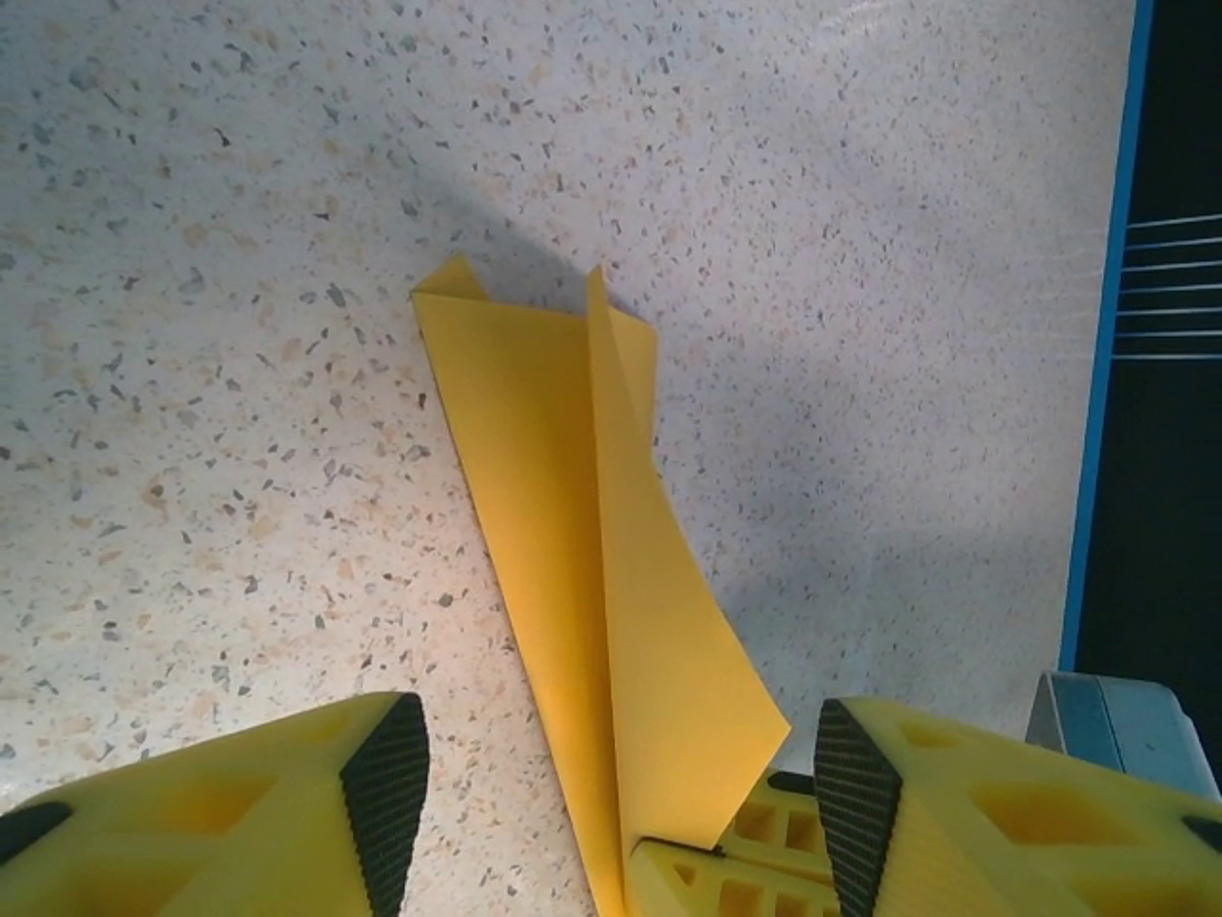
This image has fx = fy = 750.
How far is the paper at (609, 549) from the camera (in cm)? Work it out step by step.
True size ≈ 14.0 cm
Edges: (537, 310), (701, 848)
Size in pixels = √((701 - 537)² + (848 - 310)²) = 562 px
Depth = focal length × true size / size in pixels = 750 × 14.0 / 562 = 18.7 cm
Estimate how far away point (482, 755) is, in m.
0.19
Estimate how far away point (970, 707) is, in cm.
43.6
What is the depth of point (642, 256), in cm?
21.6
